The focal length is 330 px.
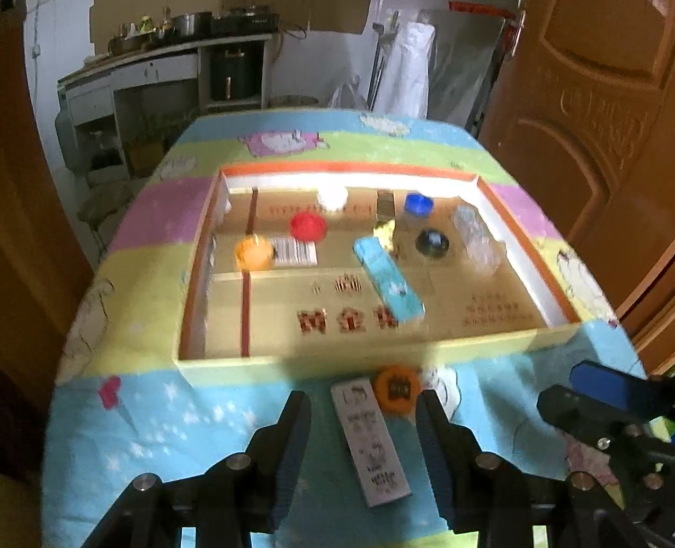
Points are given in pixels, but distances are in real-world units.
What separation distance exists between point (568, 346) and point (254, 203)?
33.2cm

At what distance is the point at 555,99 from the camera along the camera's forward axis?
0.622 metres

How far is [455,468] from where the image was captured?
0.068 meters

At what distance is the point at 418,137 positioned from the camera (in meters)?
0.516

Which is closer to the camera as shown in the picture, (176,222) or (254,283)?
(254,283)

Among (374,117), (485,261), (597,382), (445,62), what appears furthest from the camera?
(445,62)

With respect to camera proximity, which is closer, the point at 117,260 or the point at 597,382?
the point at 597,382

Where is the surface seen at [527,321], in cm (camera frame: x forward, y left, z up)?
(24.5, -16.4, -3.8)

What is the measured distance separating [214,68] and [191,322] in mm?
1672

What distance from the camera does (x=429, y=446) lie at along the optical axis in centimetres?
8.8

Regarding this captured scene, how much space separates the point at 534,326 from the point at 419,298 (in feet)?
0.355

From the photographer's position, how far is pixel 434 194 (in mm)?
365

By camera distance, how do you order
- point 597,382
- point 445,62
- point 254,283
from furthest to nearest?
point 445,62, point 254,283, point 597,382

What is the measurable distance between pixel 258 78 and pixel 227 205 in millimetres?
1494

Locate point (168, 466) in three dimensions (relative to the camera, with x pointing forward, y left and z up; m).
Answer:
(0.146, 0.102, -0.107)

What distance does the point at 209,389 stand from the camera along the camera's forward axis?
0.183m

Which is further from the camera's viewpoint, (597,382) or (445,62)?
(445,62)

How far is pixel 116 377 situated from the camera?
0.589 feet

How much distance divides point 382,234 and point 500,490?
0.249m

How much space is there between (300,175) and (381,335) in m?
0.200

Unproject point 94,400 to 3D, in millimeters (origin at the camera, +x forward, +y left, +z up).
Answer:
(165, 171, -78)

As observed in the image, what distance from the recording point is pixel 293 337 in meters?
0.217

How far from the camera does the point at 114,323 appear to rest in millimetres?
208
